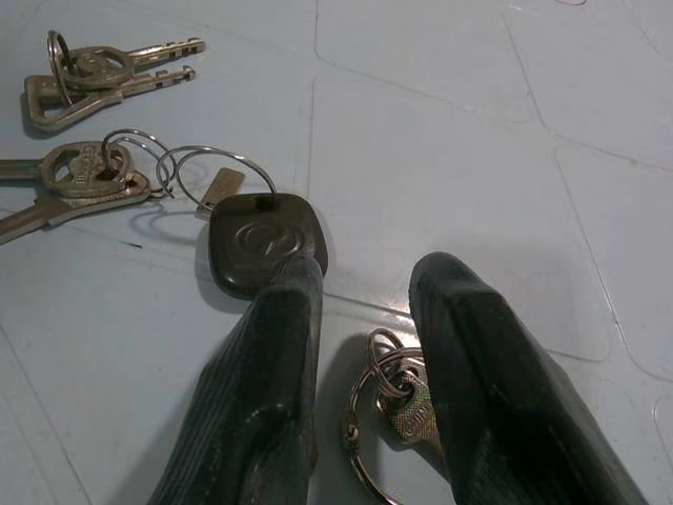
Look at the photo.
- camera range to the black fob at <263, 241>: 11.9 cm
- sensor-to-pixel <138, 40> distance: 16.0 cm
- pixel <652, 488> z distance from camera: 11.7 cm
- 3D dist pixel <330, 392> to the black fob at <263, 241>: 4.5 cm
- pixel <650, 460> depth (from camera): 12.1 cm
